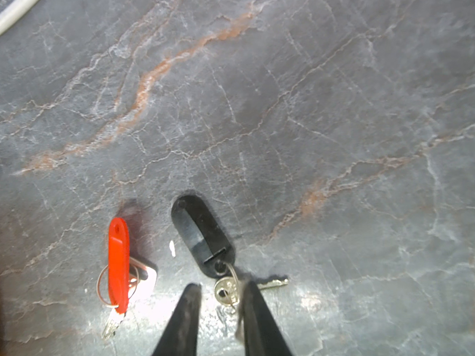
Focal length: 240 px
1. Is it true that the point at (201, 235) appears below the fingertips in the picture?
no
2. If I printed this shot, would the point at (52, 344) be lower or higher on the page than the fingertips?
lower
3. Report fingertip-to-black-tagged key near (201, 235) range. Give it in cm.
4.1
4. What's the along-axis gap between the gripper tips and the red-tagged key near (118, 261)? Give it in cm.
2.9
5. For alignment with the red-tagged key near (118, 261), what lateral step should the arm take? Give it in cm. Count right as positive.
-5.8
